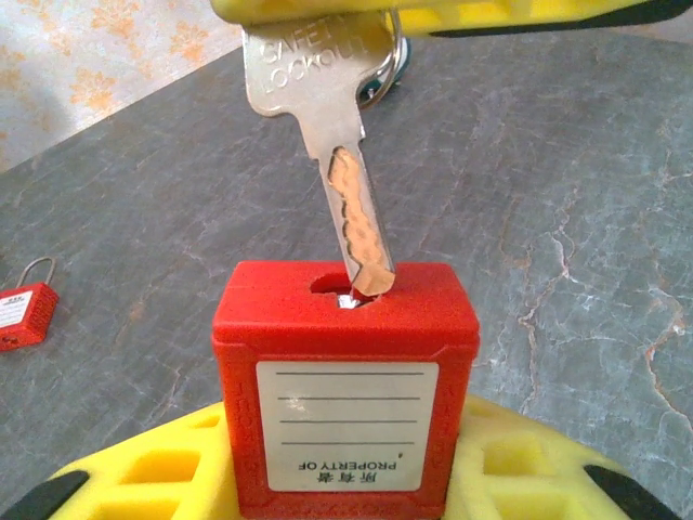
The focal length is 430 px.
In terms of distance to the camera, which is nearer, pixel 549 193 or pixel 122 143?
pixel 549 193

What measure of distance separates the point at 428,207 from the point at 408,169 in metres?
0.053

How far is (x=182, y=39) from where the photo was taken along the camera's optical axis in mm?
577

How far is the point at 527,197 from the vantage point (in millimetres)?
329

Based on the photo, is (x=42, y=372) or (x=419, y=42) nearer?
(x=42, y=372)

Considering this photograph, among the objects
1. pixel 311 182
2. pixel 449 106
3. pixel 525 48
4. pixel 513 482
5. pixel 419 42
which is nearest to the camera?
pixel 513 482

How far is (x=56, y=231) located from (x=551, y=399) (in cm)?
44.3

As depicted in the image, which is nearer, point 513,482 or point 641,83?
point 513,482

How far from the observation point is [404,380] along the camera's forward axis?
6.3cm

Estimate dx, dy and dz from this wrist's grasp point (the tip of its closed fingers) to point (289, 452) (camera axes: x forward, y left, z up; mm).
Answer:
(-26, 9, 4)

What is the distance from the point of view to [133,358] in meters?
0.297

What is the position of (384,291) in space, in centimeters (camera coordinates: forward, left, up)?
(6.8, -0.7, -0.5)

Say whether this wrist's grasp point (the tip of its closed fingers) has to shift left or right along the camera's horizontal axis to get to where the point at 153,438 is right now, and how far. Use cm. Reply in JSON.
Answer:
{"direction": "left", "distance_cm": 3.4}

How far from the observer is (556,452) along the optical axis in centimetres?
6.6

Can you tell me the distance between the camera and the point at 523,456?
0.231 feet

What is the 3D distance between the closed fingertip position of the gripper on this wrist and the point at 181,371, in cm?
22.1

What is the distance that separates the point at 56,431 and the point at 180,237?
0.170 meters

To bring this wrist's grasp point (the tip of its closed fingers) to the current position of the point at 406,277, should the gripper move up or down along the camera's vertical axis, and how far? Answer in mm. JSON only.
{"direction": "up", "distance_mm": 32}

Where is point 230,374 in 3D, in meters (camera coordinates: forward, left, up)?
(0.063, 0.016, -0.017)

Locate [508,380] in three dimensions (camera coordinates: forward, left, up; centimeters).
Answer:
(24.0, -9.5, -6.8)

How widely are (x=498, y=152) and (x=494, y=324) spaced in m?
0.177

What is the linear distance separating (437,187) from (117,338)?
10.82 inches

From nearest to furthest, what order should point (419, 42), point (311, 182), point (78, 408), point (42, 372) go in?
point (78, 408), point (42, 372), point (311, 182), point (419, 42)

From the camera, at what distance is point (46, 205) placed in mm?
445

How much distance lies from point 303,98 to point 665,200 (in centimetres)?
33.5

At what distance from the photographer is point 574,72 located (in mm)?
431

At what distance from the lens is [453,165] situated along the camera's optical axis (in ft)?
1.212
